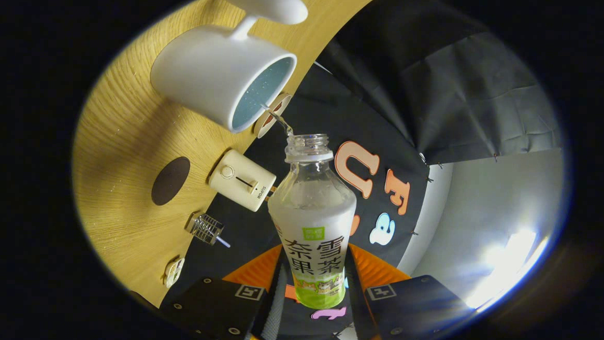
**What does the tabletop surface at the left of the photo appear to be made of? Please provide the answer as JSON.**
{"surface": "light-coloured wood or wood-grain material"}

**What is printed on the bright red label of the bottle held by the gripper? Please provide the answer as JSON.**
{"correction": "The label is not bright red; it is white and green.", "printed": "Large dark Chinese characters"}

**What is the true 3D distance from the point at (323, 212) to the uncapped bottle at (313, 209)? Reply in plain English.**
Estimated: 5 millimeters.

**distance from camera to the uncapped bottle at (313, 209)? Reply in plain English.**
That's 86 millimeters.

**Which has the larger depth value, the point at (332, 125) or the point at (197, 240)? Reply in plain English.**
The point at (332, 125), by depth.

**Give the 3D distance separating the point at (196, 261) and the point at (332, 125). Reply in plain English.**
They're about 1031 millimeters apart.

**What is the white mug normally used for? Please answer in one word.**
Drinking

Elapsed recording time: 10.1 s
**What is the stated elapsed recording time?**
The stated elapsed recording time is 10.1 s.

